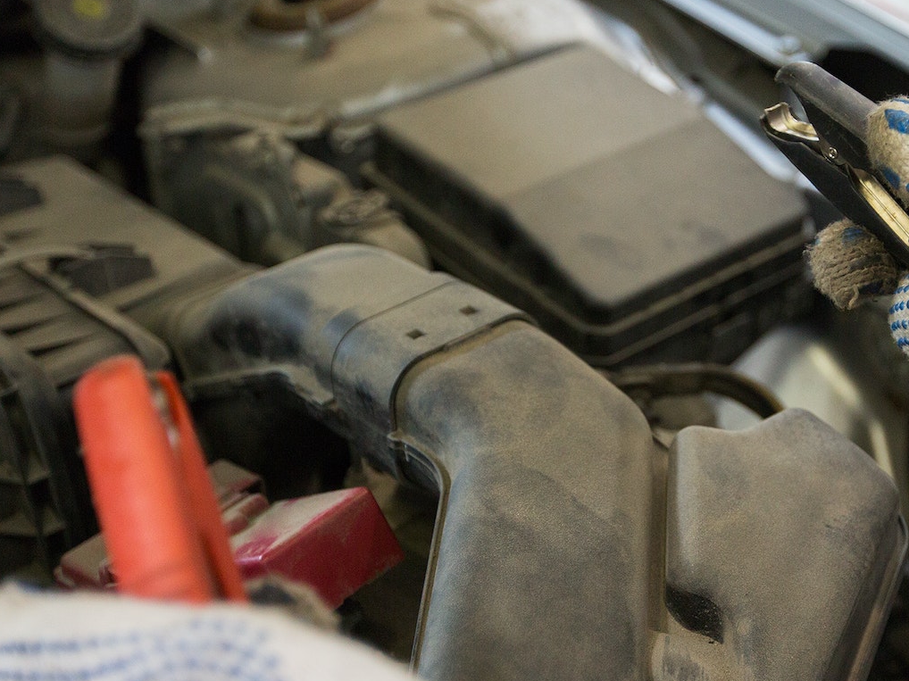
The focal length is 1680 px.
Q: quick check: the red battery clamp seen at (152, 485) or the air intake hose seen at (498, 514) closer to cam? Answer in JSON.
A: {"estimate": "red battery clamp"}
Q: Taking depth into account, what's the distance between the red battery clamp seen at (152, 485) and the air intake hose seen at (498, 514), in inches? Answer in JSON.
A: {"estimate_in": 6.8}
